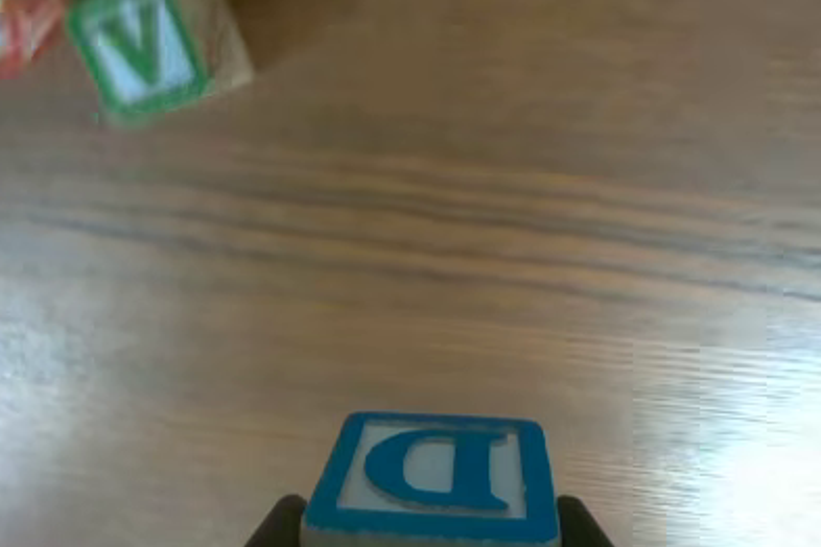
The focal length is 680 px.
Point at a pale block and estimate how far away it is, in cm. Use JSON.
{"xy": [429, 525], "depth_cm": 8.0}
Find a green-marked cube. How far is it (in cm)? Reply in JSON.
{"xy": [155, 36], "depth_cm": 16.4}
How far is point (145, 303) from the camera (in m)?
0.23
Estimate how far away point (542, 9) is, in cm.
18.0
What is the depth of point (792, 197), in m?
0.19
